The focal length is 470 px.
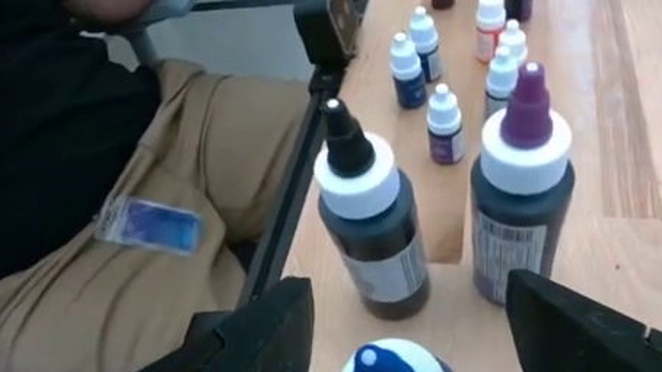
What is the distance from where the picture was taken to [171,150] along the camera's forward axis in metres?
0.68

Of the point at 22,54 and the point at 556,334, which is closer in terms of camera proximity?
the point at 556,334

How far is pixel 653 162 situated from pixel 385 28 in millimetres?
210

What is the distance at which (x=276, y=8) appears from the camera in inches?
83.21

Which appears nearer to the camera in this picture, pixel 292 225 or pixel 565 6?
pixel 292 225

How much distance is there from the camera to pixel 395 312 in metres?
0.21

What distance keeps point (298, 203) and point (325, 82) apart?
10.2 cm

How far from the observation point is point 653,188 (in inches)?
8.73

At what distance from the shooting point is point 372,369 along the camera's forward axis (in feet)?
0.30

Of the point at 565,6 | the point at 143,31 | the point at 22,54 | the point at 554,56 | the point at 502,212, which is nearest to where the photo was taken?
the point at 502,212

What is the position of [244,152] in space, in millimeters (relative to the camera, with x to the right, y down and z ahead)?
(-118, -45, 666)

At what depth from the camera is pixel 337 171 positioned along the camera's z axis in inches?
5.93

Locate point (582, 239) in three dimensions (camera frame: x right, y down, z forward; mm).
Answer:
(121, 26, 216)

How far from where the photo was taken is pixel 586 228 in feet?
0.72

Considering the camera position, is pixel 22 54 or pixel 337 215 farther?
pixel 22 54

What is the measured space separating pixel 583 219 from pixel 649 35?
15.0 centimetres

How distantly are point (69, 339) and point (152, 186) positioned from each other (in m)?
0.21

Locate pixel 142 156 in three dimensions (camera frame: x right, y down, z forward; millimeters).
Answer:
(-247, -37, 643)

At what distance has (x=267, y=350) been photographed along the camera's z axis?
2.80 inches

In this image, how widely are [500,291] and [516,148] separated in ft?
0.26

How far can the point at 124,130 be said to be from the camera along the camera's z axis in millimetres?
644

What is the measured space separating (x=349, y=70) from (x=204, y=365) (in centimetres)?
29.8

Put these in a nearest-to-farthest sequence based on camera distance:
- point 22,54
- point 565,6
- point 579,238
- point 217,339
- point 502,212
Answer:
point 217,339 < point 502,212 < point 579,238 < point 565,6 < point 22,54
